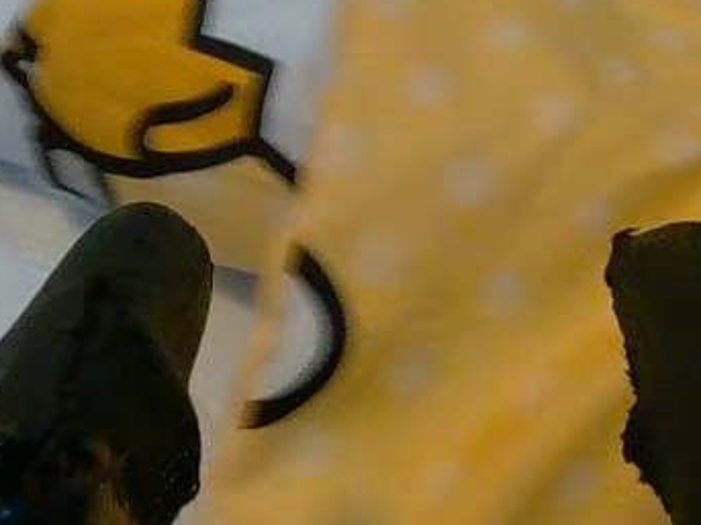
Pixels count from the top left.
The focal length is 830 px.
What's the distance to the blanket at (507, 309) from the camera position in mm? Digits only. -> 193
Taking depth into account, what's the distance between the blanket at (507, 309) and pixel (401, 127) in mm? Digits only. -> 52
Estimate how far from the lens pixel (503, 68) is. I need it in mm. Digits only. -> 215
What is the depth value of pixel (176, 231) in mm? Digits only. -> 99
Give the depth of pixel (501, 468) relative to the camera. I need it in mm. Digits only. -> 180
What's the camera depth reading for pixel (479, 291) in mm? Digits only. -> 195
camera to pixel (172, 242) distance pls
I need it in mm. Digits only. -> 96
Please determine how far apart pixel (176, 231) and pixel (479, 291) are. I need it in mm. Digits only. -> 109
